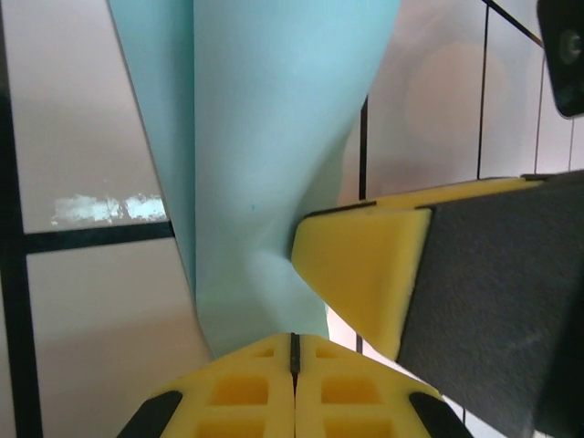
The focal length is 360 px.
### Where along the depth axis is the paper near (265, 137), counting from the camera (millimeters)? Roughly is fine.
95 mm

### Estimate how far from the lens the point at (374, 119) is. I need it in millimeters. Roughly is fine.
129 mm

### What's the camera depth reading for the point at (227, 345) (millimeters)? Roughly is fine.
96 mm

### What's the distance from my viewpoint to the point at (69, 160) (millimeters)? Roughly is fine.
68 mm

